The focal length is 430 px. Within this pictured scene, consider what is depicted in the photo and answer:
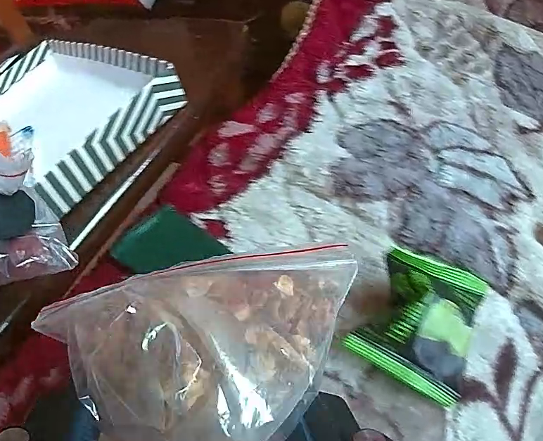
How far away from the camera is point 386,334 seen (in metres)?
0.18

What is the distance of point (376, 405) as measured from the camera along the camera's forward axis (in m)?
0.19

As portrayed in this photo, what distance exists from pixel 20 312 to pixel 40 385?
0.05m

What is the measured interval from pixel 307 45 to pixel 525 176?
0.23 metres

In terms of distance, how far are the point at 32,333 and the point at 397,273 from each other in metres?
0.23

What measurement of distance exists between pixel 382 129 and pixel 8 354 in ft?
0.99

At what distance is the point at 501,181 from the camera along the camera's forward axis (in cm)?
25.1

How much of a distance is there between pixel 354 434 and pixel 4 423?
0.24 m

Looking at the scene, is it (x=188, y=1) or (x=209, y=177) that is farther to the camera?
(x=188, y=1)

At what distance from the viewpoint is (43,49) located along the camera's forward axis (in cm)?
40.4

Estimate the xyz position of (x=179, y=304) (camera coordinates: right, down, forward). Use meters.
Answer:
(-0.021, 0.020, 0.097)

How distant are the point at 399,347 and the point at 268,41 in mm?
585

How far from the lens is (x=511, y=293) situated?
21.0 centimetres

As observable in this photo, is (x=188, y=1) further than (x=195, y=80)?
Yes

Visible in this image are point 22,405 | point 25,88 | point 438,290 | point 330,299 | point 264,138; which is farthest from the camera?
point 25,88

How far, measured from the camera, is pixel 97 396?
0.288 ft

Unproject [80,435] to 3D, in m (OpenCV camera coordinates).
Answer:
(-0.038, 0.045, 0.076)

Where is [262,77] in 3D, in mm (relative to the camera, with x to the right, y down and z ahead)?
(-5, -135, 392)

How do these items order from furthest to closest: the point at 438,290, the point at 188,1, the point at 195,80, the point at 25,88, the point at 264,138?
1. the point at 188,1
2. the point at 25,88
3. the point at 195,80
4. the point at 264,138
5. the point at 438,290

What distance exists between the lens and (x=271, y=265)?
0.351 ft

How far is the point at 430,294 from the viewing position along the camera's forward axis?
0.586ft

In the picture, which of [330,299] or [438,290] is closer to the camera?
[330,299]

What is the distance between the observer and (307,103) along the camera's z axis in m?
0.33
